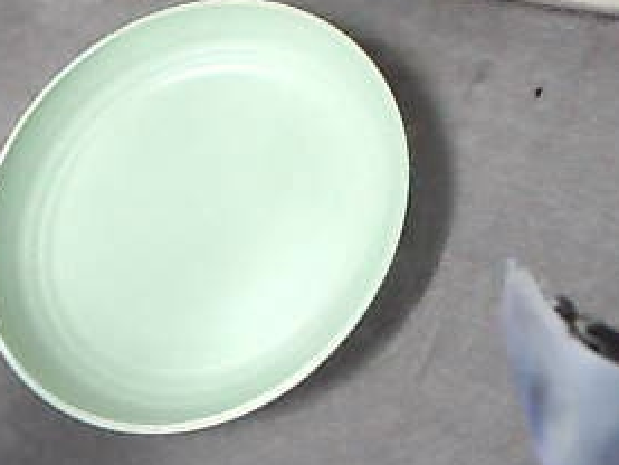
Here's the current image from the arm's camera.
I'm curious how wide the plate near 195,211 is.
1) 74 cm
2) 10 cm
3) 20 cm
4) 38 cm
3) 20 cm
